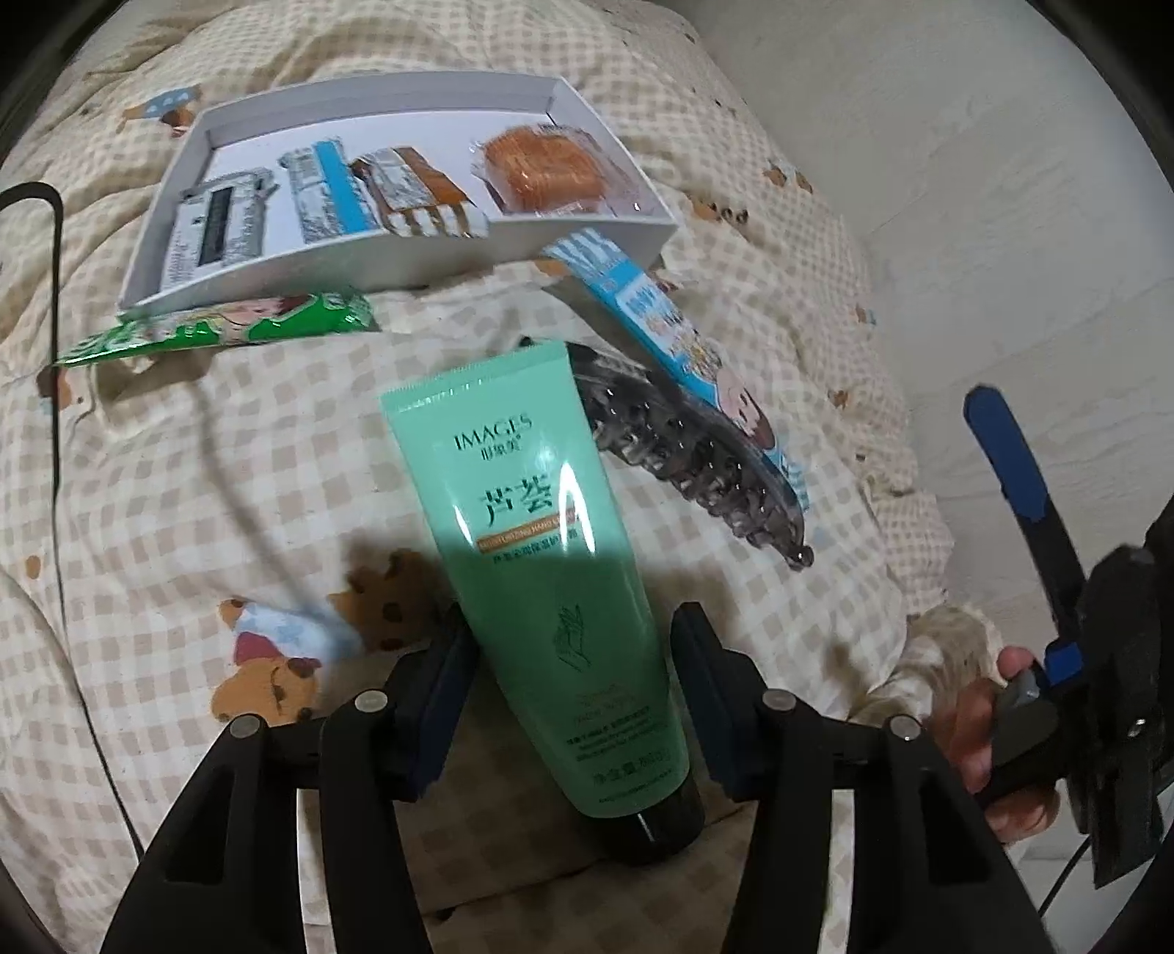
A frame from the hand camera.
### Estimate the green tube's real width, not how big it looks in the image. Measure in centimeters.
4.3 cm

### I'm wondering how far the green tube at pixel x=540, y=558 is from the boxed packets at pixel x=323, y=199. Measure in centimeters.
21.0 cm

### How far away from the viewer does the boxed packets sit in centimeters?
16.2 cm

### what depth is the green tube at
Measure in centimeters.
10.4 cm

